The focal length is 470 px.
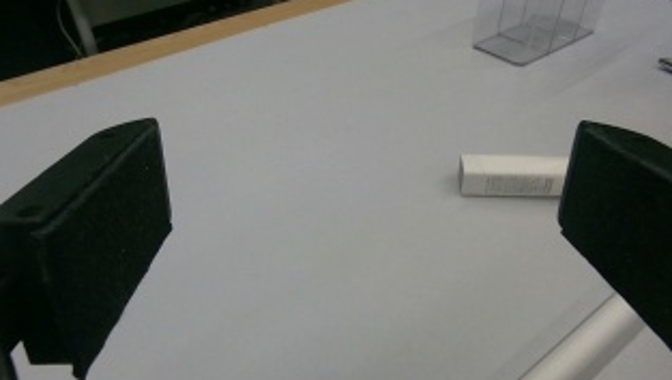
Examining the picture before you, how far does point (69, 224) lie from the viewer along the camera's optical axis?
67 mm

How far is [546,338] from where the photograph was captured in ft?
0.729

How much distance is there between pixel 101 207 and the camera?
0.074m

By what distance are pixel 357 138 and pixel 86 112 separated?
23.1 centimetres

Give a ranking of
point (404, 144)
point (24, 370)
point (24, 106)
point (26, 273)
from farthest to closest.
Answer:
1. point (24, 106)
2. point (404, 144)
3. point (24, 370)
4. point (26, 273)

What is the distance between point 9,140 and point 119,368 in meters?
0.244

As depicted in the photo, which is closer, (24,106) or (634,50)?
(24,106)

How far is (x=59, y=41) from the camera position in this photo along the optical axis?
173.7cm

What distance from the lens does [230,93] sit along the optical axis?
0.402 metres

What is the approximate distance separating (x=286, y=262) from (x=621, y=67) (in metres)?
0.361

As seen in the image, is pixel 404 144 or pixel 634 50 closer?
pixel 404 144

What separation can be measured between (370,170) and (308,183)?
0.143ft

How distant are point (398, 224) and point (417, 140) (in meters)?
0.087

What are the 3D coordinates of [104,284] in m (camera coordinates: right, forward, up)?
(-0.038, 0.076, -0.015)

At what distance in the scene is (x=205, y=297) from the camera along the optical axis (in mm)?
244

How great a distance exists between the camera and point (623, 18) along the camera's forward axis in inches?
19.74

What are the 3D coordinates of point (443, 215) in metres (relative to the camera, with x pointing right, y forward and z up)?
(0.065, 0.285, -0.015)

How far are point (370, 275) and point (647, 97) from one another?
0.963 feet

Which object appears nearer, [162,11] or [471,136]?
[471,136]

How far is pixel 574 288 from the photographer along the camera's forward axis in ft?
0.794

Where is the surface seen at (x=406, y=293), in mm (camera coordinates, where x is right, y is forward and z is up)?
(36, 243, -53)

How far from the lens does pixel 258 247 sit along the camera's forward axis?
0.269 metres

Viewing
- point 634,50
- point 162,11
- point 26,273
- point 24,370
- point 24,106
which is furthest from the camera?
point 162,11
